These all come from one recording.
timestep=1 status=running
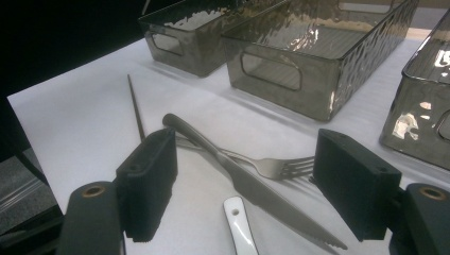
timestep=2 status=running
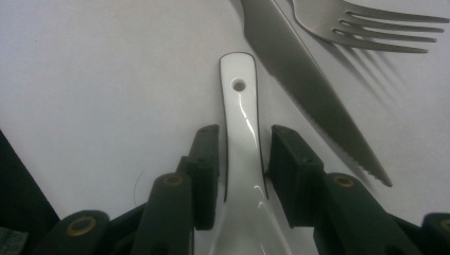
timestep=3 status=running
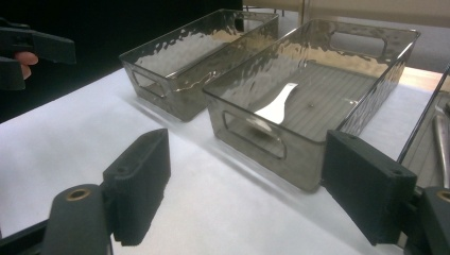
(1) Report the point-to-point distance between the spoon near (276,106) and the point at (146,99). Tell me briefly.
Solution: That's roughly 229 millimeters.
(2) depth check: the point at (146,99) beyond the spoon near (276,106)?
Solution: Yes.
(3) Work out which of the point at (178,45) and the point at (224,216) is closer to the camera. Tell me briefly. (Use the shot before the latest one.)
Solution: Going with the point at (224,216).
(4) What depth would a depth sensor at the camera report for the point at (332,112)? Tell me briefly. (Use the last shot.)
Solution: It's roughly 317 millimeters from the lens.
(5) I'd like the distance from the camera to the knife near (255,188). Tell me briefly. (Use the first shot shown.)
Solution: Roughly 208 millimeters from the viewpoint.
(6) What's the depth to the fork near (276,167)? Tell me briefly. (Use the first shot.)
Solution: I'd estimate 222 millimeters.
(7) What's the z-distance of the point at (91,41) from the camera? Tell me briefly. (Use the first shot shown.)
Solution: The camera is 1014 millimeters from the point at (91,41).
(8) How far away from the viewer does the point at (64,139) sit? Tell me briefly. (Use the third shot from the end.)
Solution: Estimated at 310 millimeters.
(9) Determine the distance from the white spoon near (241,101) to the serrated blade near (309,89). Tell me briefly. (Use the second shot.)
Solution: That's roughly 36 millimeters.
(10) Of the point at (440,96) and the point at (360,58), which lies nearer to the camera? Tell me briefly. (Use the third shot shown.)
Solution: Closer: the point at (440,96)
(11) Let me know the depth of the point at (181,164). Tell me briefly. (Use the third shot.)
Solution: 290 millimeters or so.
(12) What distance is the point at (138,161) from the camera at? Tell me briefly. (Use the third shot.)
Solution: Estimated at 69 millimeters.
